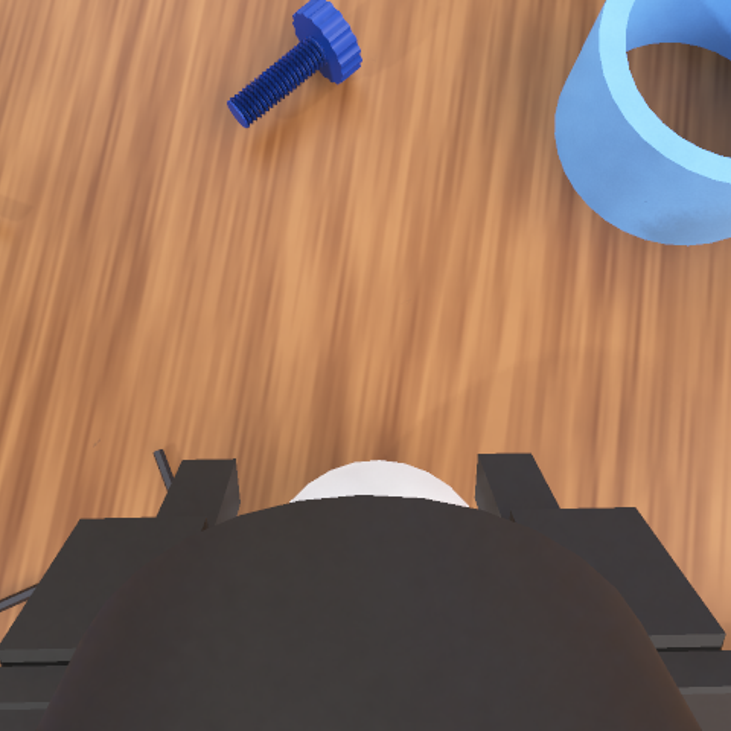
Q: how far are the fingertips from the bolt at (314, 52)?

roughly 6.8 inches

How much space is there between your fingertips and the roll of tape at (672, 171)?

My estimate: 5.6 inches.

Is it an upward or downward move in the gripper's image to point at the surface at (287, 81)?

In the picture, up.

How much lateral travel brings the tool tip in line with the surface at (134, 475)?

Just about 3.1 inches left.

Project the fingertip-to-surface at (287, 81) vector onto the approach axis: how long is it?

About 5.6 inches along the axis.

